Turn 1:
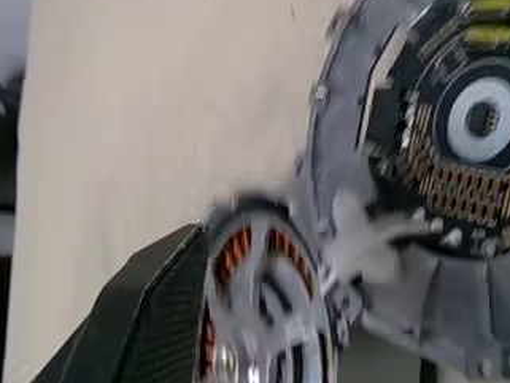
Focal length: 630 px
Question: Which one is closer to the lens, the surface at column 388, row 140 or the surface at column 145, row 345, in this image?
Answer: the surface at column 145, row 345

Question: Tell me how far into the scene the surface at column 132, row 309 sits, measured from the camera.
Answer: around 3.1 in

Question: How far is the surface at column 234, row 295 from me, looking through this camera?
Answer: around 6.1 in

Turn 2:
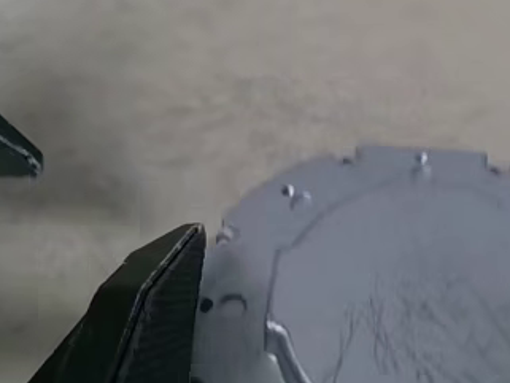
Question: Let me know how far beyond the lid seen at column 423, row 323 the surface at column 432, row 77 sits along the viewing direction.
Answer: around 3.3 in

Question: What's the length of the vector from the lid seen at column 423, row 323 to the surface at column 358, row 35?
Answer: around 4.8 in

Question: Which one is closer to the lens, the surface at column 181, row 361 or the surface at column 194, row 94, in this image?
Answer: the surface at column 181, row 361

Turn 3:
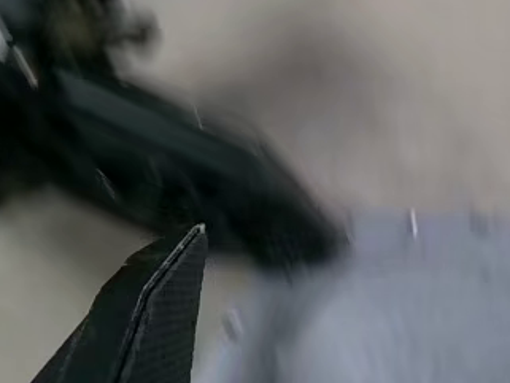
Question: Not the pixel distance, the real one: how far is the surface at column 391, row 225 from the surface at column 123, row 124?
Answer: around 2.6 in

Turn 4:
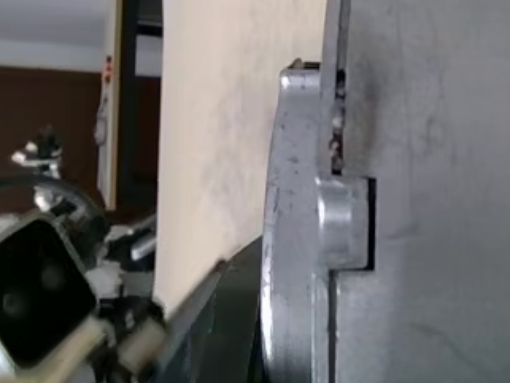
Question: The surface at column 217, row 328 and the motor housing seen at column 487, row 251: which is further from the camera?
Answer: the surface at column 217, row 328

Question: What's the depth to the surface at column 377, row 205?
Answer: around 2.3 in

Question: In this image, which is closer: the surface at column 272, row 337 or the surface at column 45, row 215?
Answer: the surface at column 272, row 337

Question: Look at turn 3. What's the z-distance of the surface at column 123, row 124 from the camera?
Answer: around 5.2 in

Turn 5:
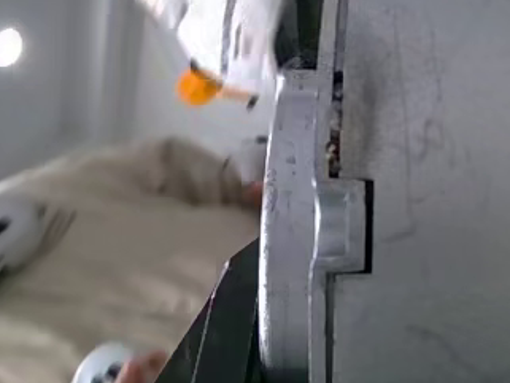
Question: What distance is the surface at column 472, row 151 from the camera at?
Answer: around 2.3 in

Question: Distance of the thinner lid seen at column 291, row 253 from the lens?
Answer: around 2.6 in

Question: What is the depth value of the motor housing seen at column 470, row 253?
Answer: around 2.3 in

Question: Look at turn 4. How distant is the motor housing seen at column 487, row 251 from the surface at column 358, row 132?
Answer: around 0.6 in

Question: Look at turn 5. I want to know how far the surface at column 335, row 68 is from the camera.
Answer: around 2.6 in

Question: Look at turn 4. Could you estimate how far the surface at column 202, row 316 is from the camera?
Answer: around 3.1 in

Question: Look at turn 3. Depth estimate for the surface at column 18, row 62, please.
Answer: around 5.3 in

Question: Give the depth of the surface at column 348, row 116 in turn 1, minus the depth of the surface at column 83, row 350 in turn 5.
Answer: -14.7 in

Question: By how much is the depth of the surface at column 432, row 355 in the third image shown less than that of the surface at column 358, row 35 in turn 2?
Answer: 2.8 in

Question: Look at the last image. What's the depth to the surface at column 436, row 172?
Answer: around 2.3 in

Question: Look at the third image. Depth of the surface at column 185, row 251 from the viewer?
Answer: around 3.7 in

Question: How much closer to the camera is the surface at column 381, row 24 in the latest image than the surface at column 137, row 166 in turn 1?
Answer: 10.0 in

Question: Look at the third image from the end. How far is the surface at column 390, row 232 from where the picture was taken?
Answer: around 5.8 in

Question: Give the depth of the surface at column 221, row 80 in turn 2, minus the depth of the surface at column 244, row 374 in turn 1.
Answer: 1.5 in

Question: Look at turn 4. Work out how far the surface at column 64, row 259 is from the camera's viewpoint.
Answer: around 8.6 in

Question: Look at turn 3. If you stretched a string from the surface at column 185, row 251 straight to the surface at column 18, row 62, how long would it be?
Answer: around 2.6 in

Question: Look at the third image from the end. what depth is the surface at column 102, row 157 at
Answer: around 5.4 in

